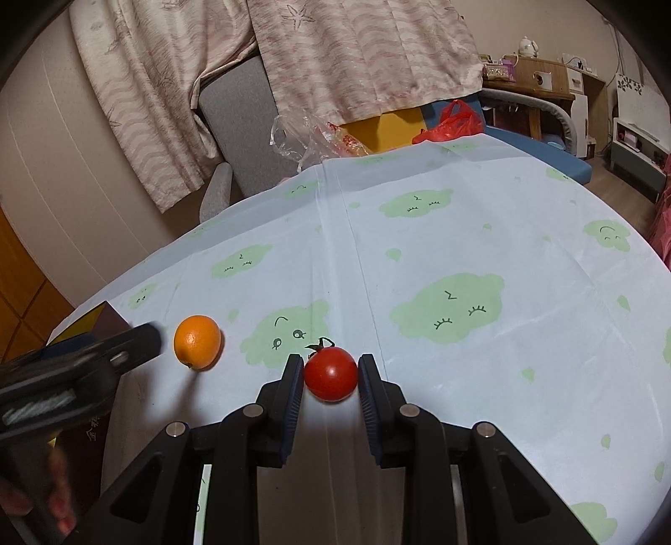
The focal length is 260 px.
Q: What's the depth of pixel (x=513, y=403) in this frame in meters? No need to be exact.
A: 0.09m
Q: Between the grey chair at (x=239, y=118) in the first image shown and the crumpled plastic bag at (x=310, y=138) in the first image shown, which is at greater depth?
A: The grey chair
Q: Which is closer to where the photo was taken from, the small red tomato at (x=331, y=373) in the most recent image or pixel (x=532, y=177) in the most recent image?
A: The small red tomato at (x=331, y=373) in the most recent image
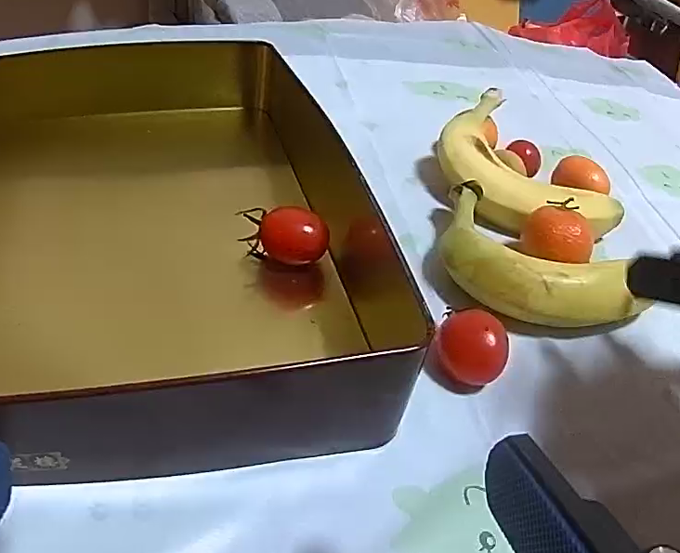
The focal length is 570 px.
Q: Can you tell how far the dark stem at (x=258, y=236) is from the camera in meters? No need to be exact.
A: 0.26m
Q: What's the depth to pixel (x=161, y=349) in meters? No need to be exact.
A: 0.22m
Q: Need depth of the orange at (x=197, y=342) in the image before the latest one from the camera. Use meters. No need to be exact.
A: 0.16m
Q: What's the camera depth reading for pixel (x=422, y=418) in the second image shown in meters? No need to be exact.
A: 0.21m
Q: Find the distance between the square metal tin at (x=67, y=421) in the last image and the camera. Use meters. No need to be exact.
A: 0.14m
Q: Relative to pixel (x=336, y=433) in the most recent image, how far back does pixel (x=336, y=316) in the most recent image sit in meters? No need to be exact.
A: 0.06m
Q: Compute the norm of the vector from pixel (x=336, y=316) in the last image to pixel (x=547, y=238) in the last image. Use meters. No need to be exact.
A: 0.11m
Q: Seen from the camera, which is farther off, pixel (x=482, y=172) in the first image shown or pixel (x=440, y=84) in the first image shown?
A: Pixel (x=440, y=84) in the first image shown
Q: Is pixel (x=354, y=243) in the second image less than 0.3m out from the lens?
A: Yes
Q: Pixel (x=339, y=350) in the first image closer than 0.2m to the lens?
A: Yes
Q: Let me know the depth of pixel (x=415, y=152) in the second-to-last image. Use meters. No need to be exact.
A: 0.31m
